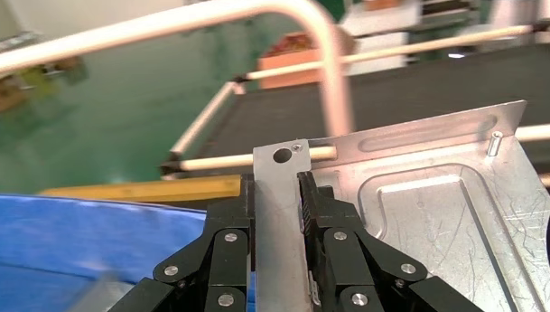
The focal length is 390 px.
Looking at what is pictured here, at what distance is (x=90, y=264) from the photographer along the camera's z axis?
0.364 metres

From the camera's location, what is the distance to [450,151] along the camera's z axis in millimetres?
198

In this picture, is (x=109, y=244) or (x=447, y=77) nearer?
(x=109, y=244)

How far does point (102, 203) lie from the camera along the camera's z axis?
0.327 meters

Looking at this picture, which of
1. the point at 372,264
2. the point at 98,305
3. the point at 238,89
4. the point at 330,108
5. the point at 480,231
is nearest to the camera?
the point at 372,264

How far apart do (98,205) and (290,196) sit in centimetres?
23.4

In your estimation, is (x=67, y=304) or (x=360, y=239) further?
(x=67, y=304)

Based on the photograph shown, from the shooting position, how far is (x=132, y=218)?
0.326m

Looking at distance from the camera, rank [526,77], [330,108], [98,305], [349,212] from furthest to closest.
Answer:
[526,77]
[330,108]
[98,305]
[349,212]

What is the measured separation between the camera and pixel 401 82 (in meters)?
1.270

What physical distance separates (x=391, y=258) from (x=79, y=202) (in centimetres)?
30.1

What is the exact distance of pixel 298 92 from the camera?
1.372 meters

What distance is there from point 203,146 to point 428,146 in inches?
39.23

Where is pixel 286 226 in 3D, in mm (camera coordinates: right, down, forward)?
(4, 27, 147)

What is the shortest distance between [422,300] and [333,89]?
356mm

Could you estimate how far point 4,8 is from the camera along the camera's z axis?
15.074ft

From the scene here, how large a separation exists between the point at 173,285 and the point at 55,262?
13.56 inches

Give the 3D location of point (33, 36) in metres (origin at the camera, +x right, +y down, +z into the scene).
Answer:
(-3.005, -1.485, 4.827)

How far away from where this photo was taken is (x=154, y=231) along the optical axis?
32.7 centimetres

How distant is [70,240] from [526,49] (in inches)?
55.02

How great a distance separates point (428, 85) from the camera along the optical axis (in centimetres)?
121.3

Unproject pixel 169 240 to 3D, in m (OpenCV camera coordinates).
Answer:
(-0.090, 0.072, 0.327)

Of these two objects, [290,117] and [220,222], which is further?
[290,117]
